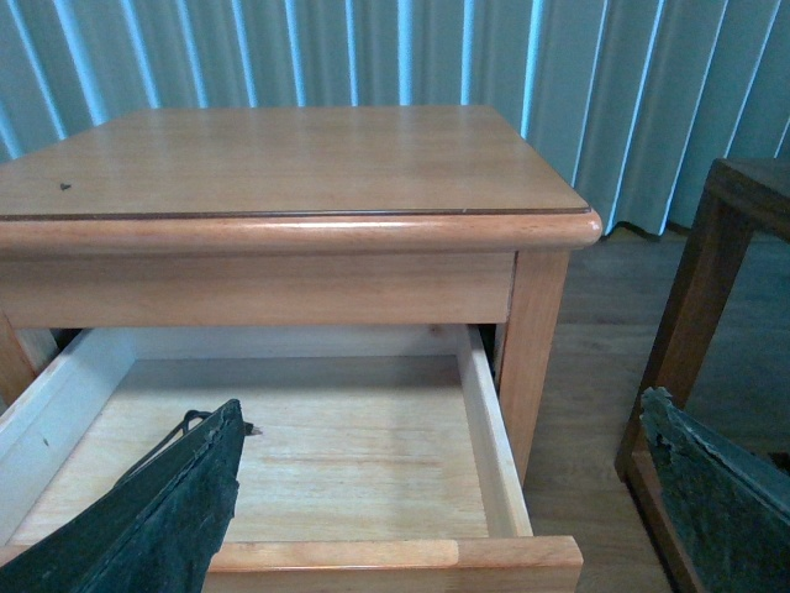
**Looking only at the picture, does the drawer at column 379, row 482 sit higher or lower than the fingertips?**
lower

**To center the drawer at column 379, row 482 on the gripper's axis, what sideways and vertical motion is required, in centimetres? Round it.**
2 cm to the left and 23 cm down

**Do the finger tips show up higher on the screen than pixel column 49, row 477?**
yes

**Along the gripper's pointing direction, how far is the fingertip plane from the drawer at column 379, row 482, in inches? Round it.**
approximately 7 in

